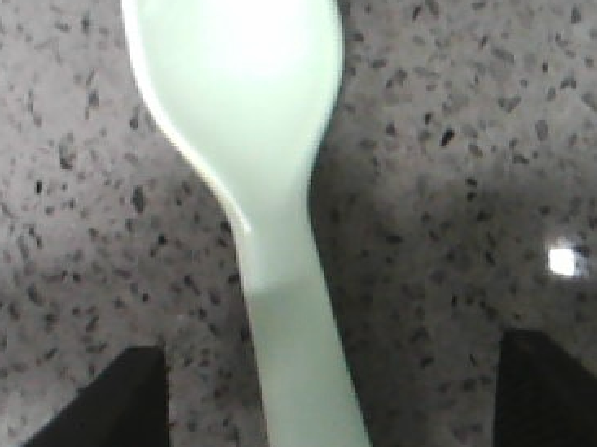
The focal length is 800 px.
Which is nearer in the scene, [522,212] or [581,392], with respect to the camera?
[581,392]

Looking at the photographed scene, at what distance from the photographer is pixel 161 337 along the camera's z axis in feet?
0.485

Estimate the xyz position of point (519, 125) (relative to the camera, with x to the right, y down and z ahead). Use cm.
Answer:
(3.8, -1.7, 13.8)

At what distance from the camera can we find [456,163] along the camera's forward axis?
0.140m

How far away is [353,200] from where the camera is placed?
0.142 metres

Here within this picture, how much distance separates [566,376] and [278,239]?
51mm

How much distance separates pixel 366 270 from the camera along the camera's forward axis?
144mm

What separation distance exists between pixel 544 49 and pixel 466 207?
30mm

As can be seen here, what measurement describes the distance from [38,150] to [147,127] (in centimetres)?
2.0

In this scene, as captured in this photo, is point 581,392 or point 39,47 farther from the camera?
point 39,47

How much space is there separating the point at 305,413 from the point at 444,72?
0.063 m

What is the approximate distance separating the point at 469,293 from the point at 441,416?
0.076 feet

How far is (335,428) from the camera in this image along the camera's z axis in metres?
0.139

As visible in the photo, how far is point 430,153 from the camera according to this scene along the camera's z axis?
0.140 metres

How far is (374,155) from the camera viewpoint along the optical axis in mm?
141

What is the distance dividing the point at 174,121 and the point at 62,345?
0.048 meters

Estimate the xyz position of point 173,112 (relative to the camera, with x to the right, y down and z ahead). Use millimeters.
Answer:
(-21, -18, 133)

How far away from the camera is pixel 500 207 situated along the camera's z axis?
0.459 feet

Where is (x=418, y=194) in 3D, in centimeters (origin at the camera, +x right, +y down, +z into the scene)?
(2.1, -0.5, 14.1)

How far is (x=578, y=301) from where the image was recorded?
141 mm
